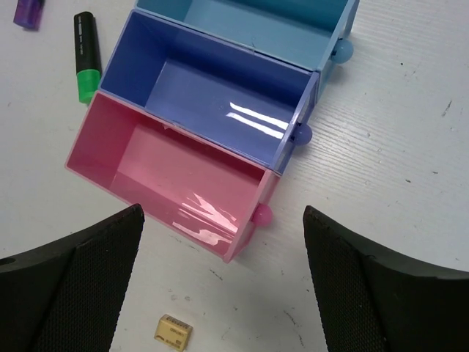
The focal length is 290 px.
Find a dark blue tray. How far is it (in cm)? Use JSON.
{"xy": [212, 92], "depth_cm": 29.0}
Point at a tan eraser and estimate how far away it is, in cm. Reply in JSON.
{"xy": [173, 331], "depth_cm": 28.3}
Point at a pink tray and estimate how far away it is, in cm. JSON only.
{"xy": [249, 213], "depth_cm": 20.5}
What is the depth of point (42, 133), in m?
0.347
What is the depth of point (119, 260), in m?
0.119
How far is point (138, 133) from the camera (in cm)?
30.8
